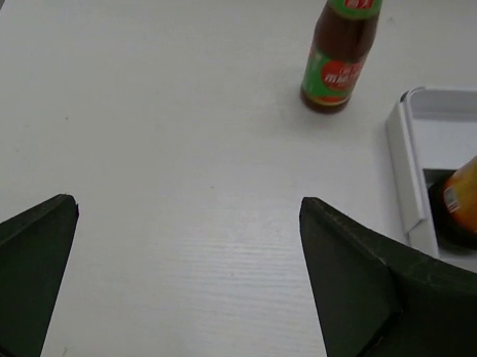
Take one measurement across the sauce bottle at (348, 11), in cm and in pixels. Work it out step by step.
True span ≈ 4.3 cm
Opposite edges: (326, 4), (376, 21)
Apparent span = √((376 − 326)² + (21 − 4)²) = 53 px
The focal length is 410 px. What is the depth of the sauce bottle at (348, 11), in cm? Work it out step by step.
Distance from the camera = focal length × true span ÷ apparent span = 410 × 4.3 ÷ 53 = 33.3 cm
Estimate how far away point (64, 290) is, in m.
0.357
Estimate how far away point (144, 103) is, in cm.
44.7
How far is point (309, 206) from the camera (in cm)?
13.6
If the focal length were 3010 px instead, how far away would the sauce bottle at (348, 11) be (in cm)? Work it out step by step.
Distance from the camera = focal length × true span ÷ apparent span = 3010 × 4.3 ÷ 53 = 244.2 cm
